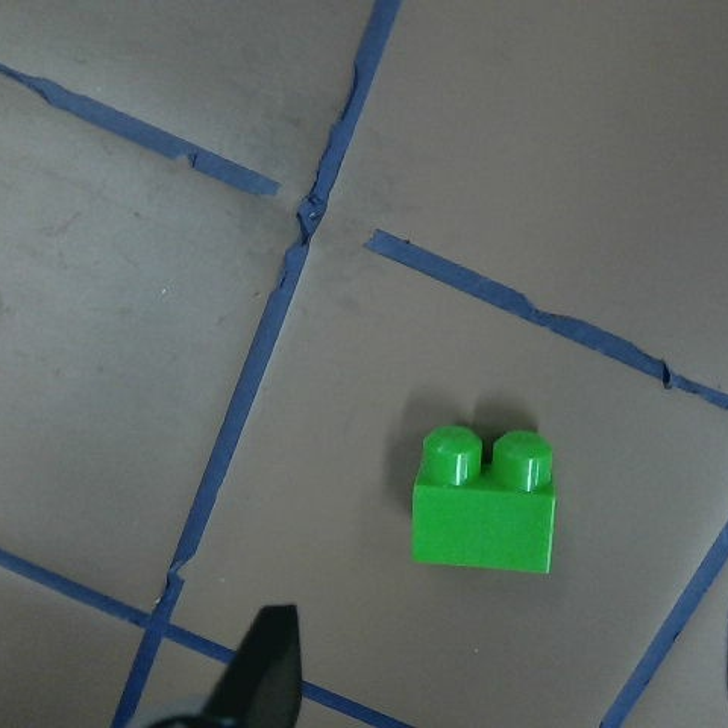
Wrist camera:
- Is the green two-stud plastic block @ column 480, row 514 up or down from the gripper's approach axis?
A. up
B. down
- B
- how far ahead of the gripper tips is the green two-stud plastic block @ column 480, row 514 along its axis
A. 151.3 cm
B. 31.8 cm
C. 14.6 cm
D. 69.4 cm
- C
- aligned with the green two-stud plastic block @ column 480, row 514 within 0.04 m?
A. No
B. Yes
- B
